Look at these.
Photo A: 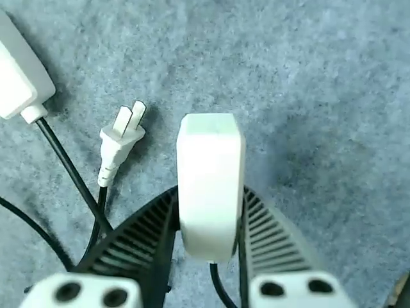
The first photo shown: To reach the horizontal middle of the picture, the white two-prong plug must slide right.
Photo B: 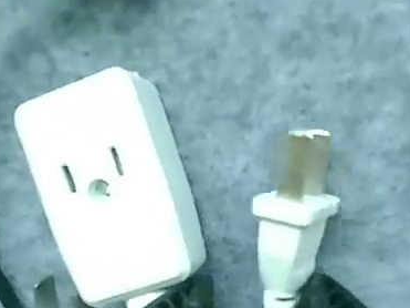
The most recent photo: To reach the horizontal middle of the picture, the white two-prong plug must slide left.
